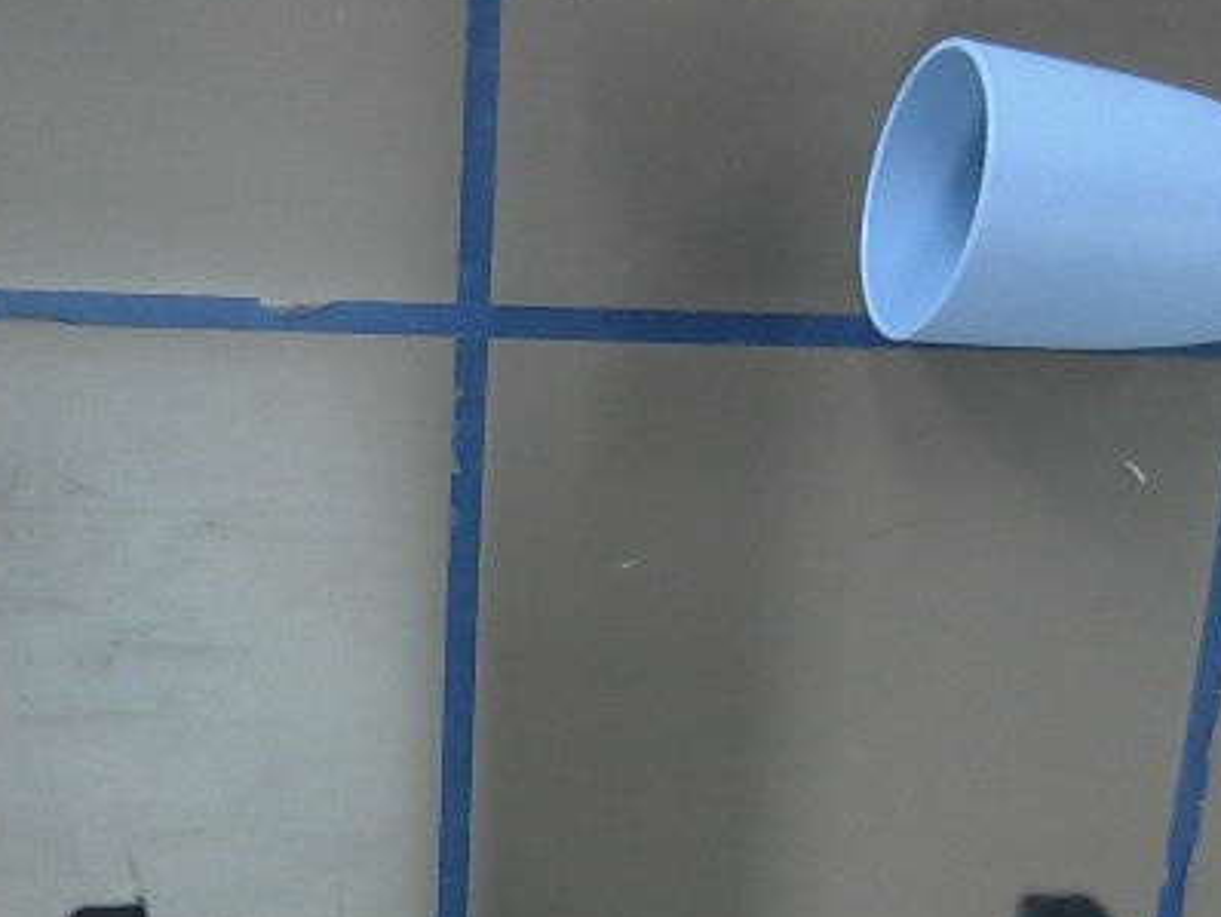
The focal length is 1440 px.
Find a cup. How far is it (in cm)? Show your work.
Position in the image: (1075, 207)
Edge pixels: (1093, 349), (1110, 73)
Size in pixels = √((1110 − 1093)² + (349 − 73)²) = 277 px
Actual size ≈ 6.9 cm
Distance from the camera = focal length × actual size ÷ size in pixels = 1440 × 6.9 ÷ 277 = 35.9 cm
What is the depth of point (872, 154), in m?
0.415
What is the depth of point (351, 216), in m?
0.417
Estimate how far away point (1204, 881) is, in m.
0.473
